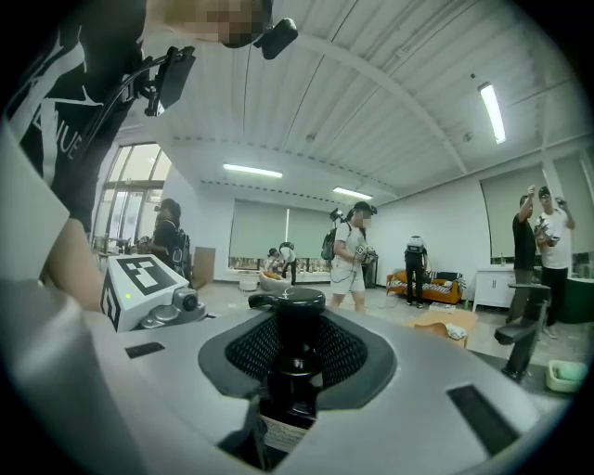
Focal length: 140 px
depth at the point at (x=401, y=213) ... 339.0 cm
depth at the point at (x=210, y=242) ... 358.1 cm
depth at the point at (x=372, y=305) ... 243.6 cm
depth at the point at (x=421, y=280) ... 211.9 cm
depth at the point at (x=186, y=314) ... 10.7 cm
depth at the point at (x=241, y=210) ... 396.9 cm
